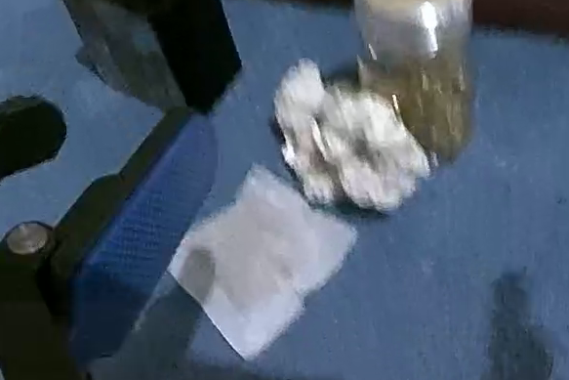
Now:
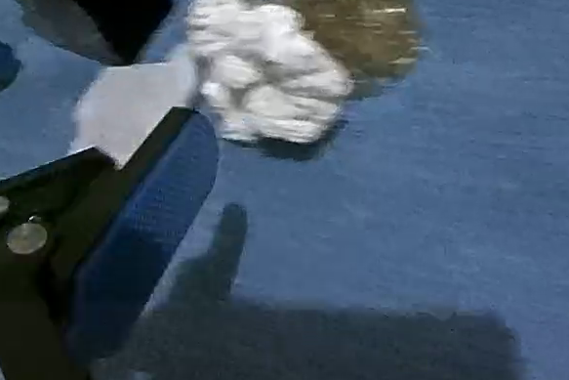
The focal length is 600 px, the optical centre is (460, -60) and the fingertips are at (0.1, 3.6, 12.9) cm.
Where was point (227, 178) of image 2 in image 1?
[315, 233]
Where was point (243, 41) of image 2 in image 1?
[344, 125]
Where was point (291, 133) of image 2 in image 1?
[378, 201]
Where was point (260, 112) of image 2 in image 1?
[350, 181]
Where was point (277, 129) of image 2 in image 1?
[366, 197]
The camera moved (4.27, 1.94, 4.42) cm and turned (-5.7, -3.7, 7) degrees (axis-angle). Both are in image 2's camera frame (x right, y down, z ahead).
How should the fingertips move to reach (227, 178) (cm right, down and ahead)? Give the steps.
Match in image 1: (315, 233)
Lens distortion: too large to triangulate
Estimated depth ≈ 16.7 cm
Right of the camera ≈ -7.3 cm
Down from the camera ≈ 7.4 cm
Offset = (right, down, depth) − fingertips = (-7.3, 7.4, 16.7) − (0.1, 3.6, 12.9) = (-7.4, 3.8, 3.8) cm
Would the fingertips close on that exact spot? no
